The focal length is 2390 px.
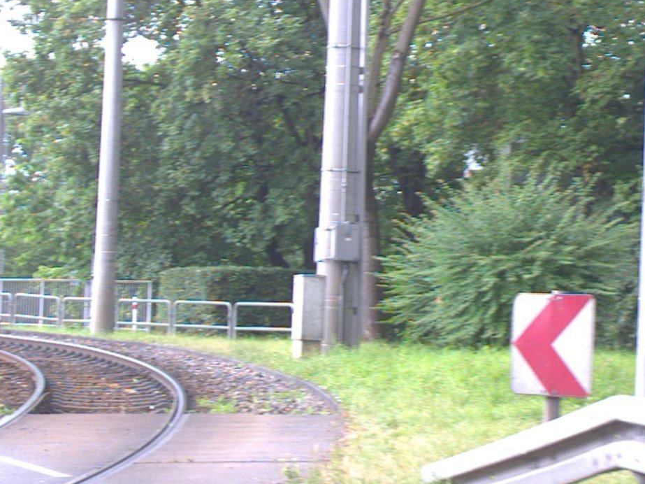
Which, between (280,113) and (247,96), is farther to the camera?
(280,113)

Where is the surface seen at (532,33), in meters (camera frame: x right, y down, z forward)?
(3.13, -3.09, 35.87)

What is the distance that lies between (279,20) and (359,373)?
24461mm

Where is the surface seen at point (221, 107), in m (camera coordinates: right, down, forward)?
(-2.09, -2.76, 49.35)

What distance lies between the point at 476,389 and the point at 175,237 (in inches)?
1136

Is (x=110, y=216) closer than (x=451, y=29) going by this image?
No

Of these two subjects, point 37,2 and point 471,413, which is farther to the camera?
point 37,2

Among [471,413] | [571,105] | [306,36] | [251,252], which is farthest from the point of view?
[251,252]

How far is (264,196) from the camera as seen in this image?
55922mm

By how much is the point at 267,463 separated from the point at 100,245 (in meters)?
38.3

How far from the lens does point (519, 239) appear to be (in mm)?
30913

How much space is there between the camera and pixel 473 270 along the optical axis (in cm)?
3094

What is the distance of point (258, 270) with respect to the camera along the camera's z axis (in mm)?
50130

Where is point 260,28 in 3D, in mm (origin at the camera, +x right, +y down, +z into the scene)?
(-1284, -4366, 49382)

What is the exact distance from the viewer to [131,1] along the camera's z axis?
49.6 m

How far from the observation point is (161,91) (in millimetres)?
51772

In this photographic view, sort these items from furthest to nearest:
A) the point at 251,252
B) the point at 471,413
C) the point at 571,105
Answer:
the point at 251,252 → the point at 571,105 → the point at 471,413

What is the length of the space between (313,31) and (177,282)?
282 inches

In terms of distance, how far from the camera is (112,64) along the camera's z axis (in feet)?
171

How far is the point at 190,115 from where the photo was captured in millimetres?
51617

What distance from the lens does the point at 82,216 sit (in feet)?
179

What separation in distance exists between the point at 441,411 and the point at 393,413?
0.55 m

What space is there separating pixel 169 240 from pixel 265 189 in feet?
27.5
